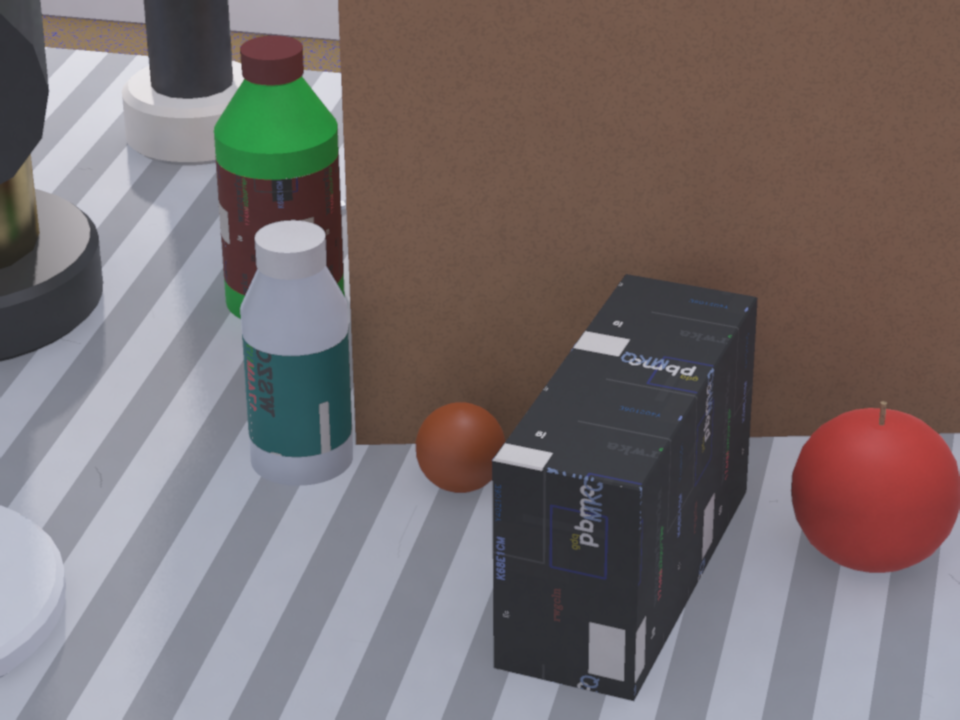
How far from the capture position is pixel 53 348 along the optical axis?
1173mm

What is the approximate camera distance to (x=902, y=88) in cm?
101.1

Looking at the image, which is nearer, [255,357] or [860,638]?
[860,638]

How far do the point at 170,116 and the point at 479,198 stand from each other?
351 millimetres

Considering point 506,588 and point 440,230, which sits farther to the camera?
point 440,230

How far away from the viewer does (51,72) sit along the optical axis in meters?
1.465

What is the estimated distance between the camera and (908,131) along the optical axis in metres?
1.022

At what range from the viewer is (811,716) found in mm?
923

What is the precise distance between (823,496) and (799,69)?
180mm

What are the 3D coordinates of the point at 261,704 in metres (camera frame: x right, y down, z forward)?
(-0.085, 0.134, 0.932)

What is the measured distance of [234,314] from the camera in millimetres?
1199

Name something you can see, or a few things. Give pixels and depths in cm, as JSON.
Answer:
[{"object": "ball", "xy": [458, 447], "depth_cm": 103.5}, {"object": "box", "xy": [621, 485], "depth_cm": 88.4}]

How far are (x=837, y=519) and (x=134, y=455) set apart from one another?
0.324 metres

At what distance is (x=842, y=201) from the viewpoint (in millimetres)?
1038

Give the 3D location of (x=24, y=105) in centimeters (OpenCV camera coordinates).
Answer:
(-21.0, -11.7, 110.6)

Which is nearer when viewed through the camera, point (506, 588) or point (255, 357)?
point (506, 588)

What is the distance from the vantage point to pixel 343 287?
47.58 inches

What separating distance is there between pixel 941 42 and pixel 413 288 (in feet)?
0.819
